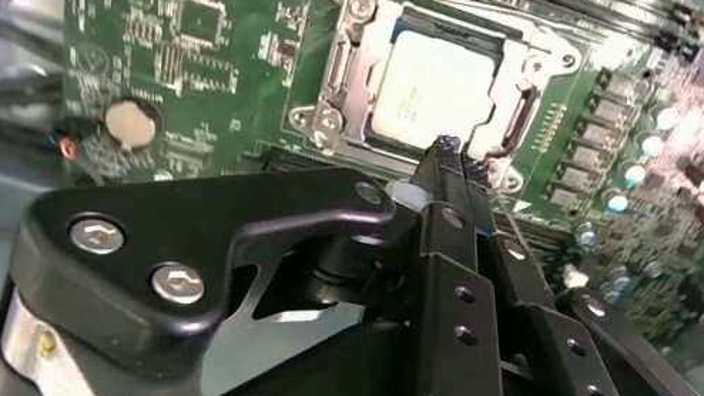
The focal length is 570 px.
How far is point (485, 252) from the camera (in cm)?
12.1
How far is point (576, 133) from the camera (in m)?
0.23
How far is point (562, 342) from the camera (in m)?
0.09
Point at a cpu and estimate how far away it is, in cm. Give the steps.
Location: (431, 94)
Endpoints: (380, 77), (489, 115)
Size in the image = sqrt((489 - 380)^2 + (115 - 77)^2) = 115 px
Actual size ≈ 4.5 cm
Depth = focal length * actual size / size in the image = 570 * 4.5 / 115 = 22.3 cm
